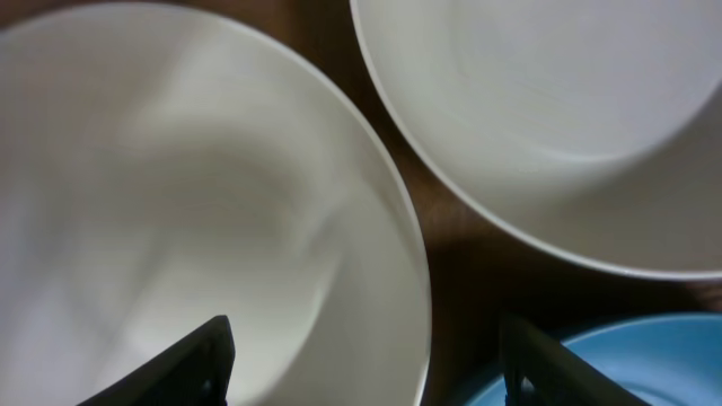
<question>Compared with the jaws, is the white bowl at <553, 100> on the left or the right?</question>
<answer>Right.</answer>
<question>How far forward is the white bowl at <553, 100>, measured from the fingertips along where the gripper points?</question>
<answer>Approximately 9.3 centimetres.</answer>
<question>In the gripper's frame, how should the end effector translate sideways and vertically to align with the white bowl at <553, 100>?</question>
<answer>Right by 8.6 centimetres; up by 4.5 centimetres.</answer>
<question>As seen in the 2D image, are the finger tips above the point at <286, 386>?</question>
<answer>Yes.</answer>
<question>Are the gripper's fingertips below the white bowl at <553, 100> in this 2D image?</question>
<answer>Yes.</answer>
